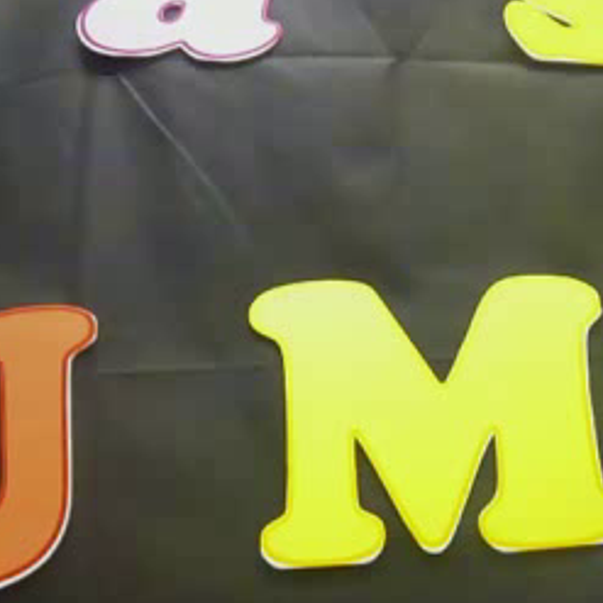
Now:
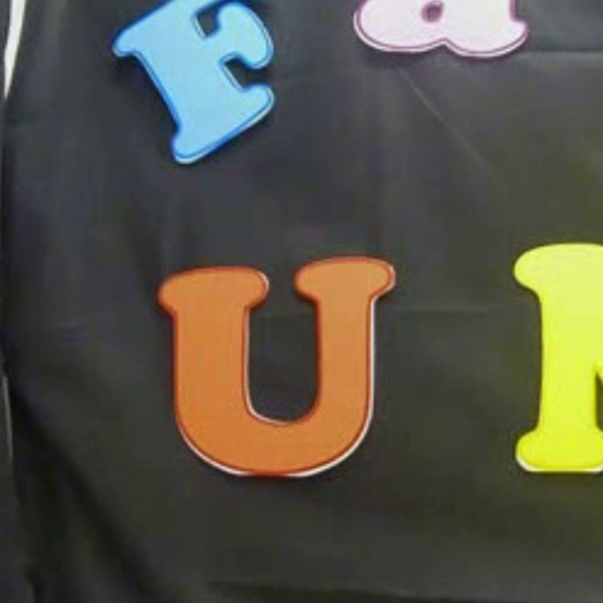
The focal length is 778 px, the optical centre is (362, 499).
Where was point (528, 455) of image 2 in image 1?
[276, 547]
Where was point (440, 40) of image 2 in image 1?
[175, 42]
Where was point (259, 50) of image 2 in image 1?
out of view
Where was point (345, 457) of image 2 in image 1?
[42, 562]
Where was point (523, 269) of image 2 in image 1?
[261, 314]
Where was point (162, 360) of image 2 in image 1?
out of view
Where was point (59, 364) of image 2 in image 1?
out of view
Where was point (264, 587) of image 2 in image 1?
out of view
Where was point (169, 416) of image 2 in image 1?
out of view
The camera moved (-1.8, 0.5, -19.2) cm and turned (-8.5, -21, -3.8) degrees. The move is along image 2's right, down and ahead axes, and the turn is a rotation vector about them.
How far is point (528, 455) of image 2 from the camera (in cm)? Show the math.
Match in image 1: (276, 547)
Lens distortion: too large to triangulate
Estimated depth: about 81.3 cm
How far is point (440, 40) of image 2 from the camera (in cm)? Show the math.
Match in image 1: (175, 42)
Lens distortion: too large to triangulate
Estimated depth: about 77.0 cm
